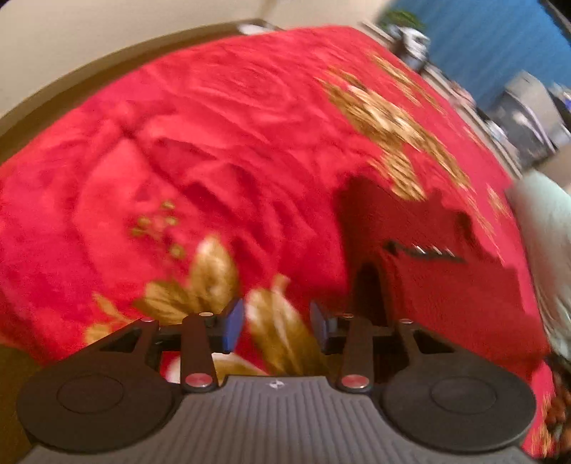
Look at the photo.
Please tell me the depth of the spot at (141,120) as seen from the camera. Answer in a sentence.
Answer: Relative to the camera, the spot at (141,120) sits at a depth of 8.7 in.
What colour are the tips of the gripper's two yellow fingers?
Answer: The fingertips are blue; the gripper is black, not yellow.
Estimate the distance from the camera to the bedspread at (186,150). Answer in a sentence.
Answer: Along the camera's viewing axis, the bedspread at (186,150) is 8.8 in out.
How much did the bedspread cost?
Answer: Can't tell from the photo.
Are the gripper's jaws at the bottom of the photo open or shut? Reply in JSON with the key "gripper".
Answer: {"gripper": "open"}
